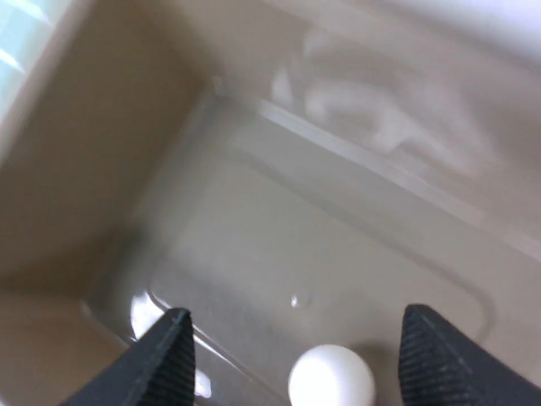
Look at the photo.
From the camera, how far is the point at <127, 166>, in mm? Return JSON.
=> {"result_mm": 290}
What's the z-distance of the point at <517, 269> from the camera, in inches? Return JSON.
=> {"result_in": 9.3}
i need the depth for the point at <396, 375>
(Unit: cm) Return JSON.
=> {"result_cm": 24.5}
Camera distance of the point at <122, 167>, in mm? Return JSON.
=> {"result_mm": 287}
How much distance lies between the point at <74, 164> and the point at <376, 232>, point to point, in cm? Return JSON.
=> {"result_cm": 15.7}
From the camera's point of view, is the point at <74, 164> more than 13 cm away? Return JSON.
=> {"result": true}
